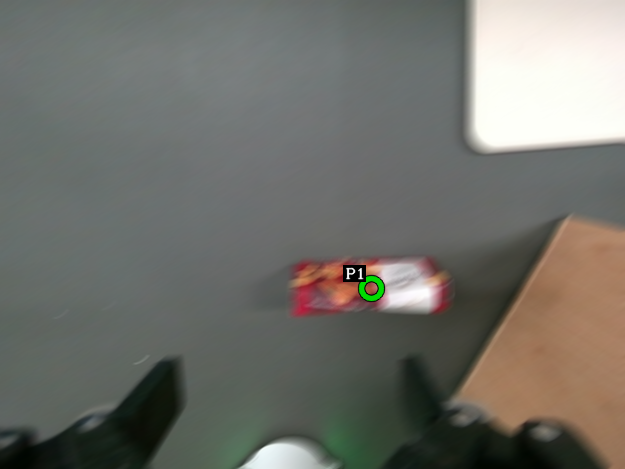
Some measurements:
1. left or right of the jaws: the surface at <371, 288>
For the surface at <371, 288>, it's right.
